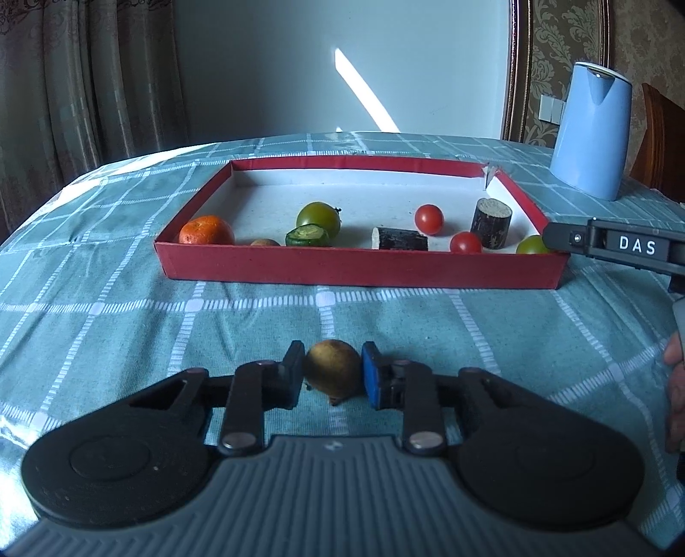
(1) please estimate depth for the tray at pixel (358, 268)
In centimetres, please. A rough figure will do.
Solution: Looks like 21 cm.
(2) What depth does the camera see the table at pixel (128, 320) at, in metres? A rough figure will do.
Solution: Depth: 0.19 m.
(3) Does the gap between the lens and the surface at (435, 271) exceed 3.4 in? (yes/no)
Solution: yes
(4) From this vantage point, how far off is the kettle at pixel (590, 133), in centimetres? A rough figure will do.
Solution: I'd say 36 cm.
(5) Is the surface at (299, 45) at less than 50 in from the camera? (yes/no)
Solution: yes
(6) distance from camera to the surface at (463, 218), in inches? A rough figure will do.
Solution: About 12 in from the camera.
